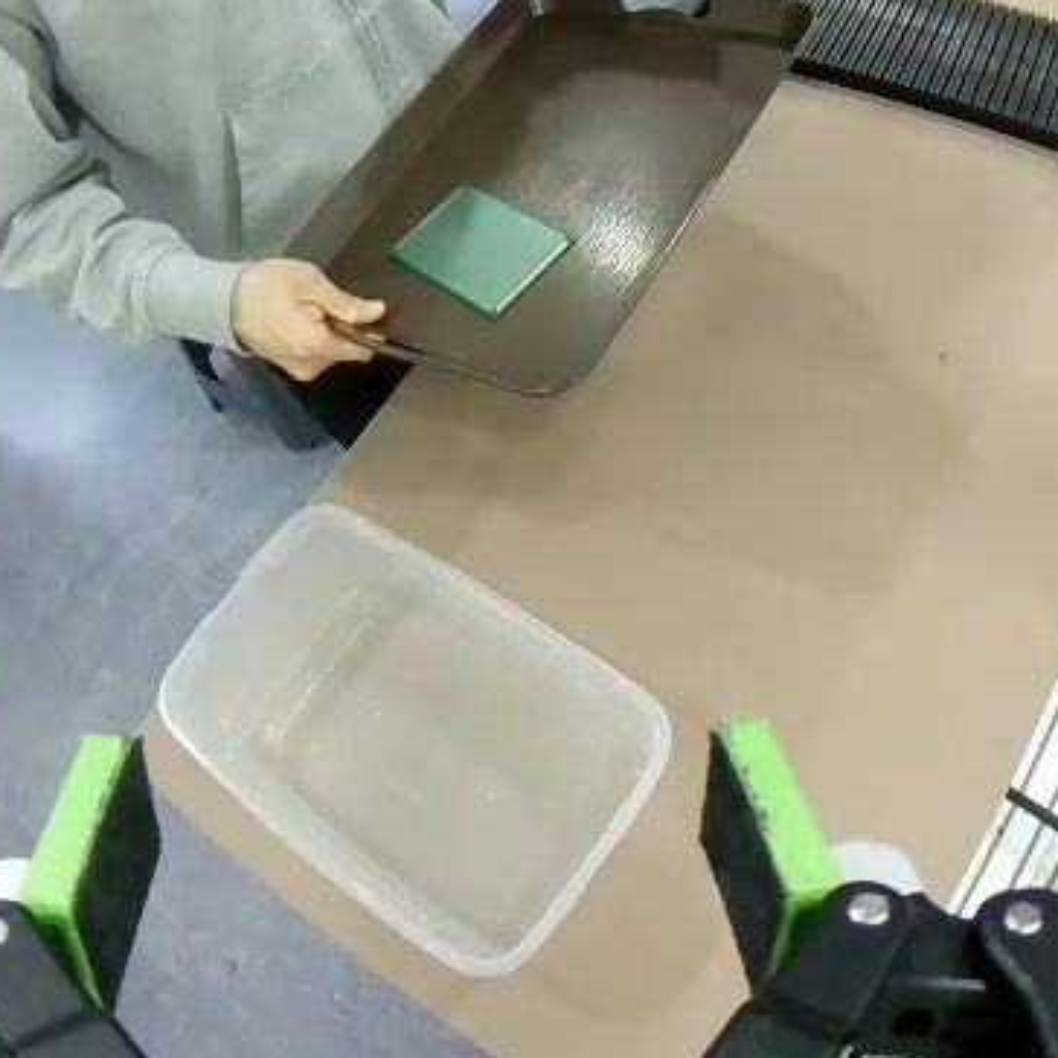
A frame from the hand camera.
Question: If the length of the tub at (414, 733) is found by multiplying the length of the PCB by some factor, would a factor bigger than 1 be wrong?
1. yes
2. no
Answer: 2

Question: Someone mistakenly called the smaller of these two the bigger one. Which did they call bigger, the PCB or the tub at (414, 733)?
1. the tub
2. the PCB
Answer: 2

